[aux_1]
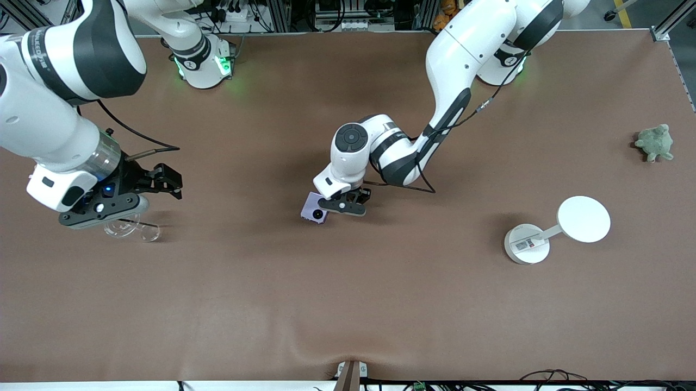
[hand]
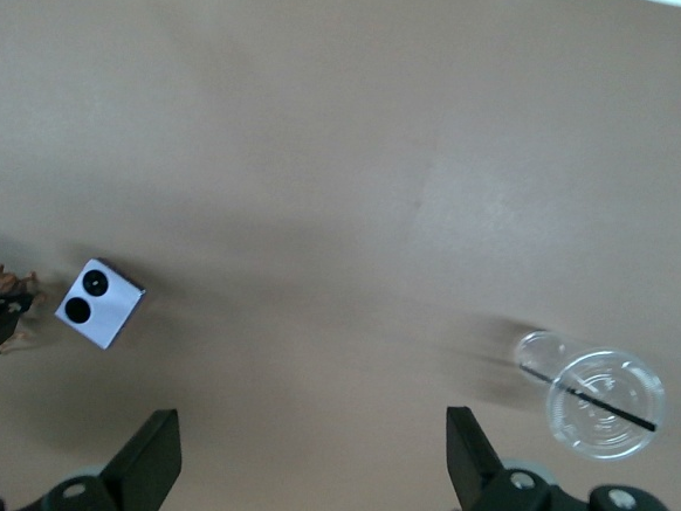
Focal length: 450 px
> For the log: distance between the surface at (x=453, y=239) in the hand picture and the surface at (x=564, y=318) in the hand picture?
roughly 15.9 cm
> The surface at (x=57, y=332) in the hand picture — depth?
Somewhere near 54.8 cm.
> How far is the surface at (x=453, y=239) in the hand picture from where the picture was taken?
It's 51.9 cm away.
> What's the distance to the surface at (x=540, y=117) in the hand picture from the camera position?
50.3 cm.
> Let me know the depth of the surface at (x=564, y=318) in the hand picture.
52.0 cm, roughly.
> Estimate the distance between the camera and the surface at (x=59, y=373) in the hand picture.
Close to 55.3 cm.
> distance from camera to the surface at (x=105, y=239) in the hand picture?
Somewhere near 53.7 cm.
